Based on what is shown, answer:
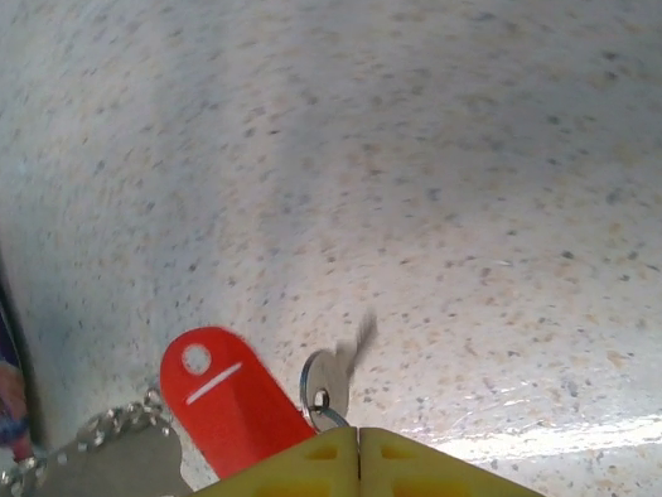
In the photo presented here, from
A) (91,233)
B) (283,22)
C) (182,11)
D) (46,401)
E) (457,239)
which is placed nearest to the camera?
(457,239)

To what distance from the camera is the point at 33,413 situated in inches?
13.28

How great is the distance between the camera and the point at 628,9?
12.9 centimetres

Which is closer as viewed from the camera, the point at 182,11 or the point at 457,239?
the point at 457,239

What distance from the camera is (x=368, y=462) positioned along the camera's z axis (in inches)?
2.93

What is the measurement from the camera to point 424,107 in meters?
0.163

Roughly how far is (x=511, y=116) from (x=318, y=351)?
0.354ft

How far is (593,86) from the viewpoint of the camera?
0.447ft

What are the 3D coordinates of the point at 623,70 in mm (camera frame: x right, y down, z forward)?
(80, -49, 132)

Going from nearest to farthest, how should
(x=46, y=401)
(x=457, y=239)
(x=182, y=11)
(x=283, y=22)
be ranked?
(x=457, y=239) < (x=283, y=22) < (x=182, y=11) < (x=46, y=401)

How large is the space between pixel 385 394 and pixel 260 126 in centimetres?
11.6

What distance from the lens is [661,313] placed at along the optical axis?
0.136 meters

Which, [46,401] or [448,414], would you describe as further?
[46,401]

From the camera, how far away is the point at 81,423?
1.010 ft

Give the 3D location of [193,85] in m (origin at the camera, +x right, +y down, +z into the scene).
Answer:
(-0.057, -0.068, 0.212)

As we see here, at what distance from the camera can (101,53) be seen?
9.38 inches

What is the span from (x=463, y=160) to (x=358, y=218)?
44mm

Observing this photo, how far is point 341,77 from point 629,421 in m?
0.147

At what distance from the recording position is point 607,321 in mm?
144

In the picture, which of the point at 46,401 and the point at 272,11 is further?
the point at 46,401

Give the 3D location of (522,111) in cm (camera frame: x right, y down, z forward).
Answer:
(5.8, -4.1, 14.7)

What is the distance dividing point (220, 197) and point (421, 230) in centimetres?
9.2

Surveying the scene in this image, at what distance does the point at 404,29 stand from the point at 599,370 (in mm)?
125
